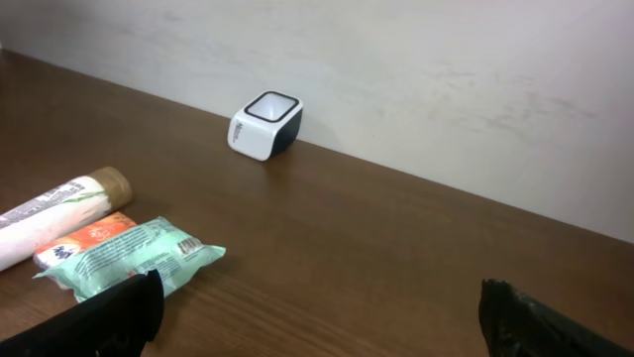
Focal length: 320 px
- To slide the cream tube away from the centre of the photo, which side of it should I push, right or left?
- Right.
- If the gripper closed right now aiming at the cream tube, on which side of the cream tube, from the camera's view, would the gripper close, right or left?
- Right.
